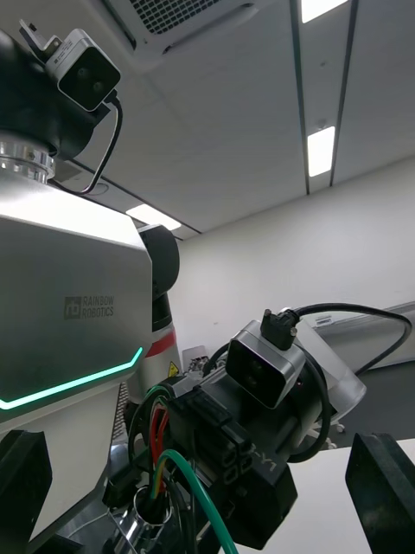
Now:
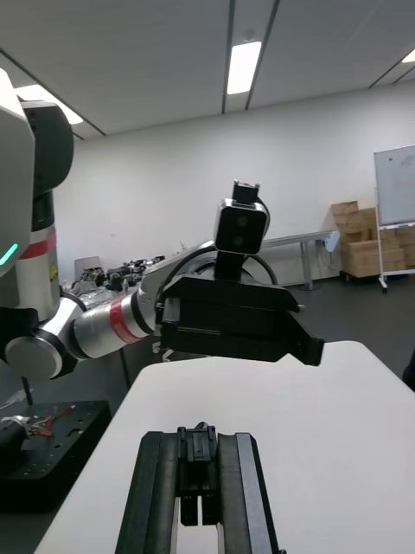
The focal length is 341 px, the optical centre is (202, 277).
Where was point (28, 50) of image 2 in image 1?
[137, 180]
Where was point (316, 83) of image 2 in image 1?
[401, 147]
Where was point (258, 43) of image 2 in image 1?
[332, 128]
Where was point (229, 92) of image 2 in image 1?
[311, 174]
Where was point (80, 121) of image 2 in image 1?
[179, 226]
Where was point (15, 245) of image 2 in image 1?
[141, 348]
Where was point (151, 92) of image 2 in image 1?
[238, 190]
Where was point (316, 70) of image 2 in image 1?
[397, 136]
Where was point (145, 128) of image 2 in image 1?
[236, 221]
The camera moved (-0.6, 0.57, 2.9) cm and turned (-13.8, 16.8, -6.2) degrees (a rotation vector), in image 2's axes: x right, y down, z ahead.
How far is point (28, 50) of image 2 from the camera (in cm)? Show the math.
Same point in image 1: (137, 180)
Lens distortion: small
Corrected for the turn = (137, 180) rotated by (13.8, -16.8, 6.2) degrees = (28, 50)
Disparity in x = 28 - 28 = 0 px, too small to triangulate
Depth ~ 335.5 cm
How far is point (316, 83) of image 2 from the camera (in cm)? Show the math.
Same point in image 1: (401, 147)
Lens distortion: small
Corrected for the turn = (401, 147) rotated by (13.8, -16.8, 6.2) degrees = (314, 84)
Disparity in x = 314 - 316 = -2 px, too small to triangulate
Depth ~ 485.7 cm
